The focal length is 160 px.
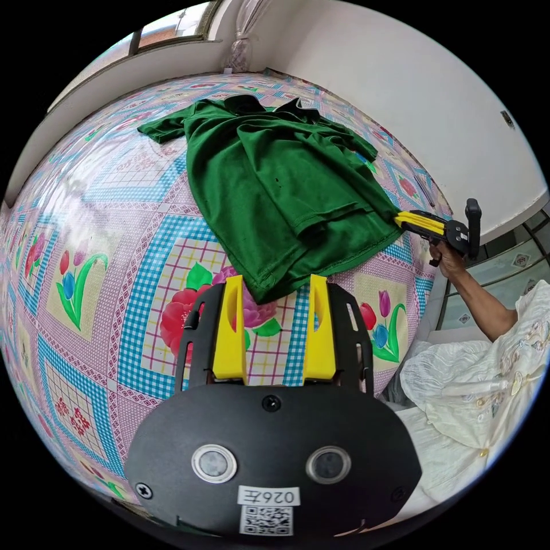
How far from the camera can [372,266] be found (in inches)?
10.93

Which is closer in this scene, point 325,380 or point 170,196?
point 325,380

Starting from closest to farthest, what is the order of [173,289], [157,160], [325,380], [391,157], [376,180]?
1. [325,380]
2. [173,289]
3. [157,160]
4. [376,180]
5. [391,157]

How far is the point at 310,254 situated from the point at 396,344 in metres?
0.259

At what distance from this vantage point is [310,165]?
29.6cm

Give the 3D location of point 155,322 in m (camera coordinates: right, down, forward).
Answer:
(-0.148, 0.052, 0.159)

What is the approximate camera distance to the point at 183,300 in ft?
0.578

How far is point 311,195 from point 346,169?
0.474 ft

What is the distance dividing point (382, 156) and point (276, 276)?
79.7 centimetres

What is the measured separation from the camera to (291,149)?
0.980ft

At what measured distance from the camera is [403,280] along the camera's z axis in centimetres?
30.5

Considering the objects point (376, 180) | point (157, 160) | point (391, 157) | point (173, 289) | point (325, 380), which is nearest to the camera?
point (325, 380)

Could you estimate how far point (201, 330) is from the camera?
0.078 metres

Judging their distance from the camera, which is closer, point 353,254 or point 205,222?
point 205,222

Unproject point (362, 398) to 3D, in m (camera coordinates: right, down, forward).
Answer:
(0.032, 0.044, 0.046)

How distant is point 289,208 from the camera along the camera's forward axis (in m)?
0.230

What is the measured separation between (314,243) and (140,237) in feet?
0.874

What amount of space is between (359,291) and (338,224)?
0.406ft

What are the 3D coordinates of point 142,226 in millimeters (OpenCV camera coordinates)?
(-202, -81, 185)

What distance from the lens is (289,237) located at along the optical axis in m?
0.231

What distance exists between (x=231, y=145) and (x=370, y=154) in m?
0.485

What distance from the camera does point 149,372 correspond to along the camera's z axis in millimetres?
141

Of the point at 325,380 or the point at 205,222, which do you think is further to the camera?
the point at 205,222
